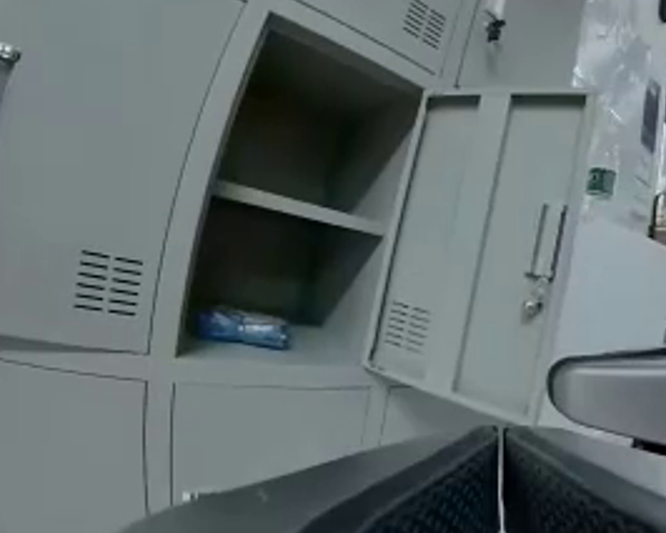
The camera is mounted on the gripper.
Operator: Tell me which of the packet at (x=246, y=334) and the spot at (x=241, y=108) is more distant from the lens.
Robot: The farther one is the spot at (x=241, y=108).
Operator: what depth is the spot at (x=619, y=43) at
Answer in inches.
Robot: Somewhere near 30in.
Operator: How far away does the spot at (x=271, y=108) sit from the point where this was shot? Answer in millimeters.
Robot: It's roughly 830mm from the lens.
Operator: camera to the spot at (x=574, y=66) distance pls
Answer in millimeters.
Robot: It's about 629mm away.
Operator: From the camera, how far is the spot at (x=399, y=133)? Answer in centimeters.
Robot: It's 61cm away.
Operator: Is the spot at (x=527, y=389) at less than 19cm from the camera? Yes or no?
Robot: no
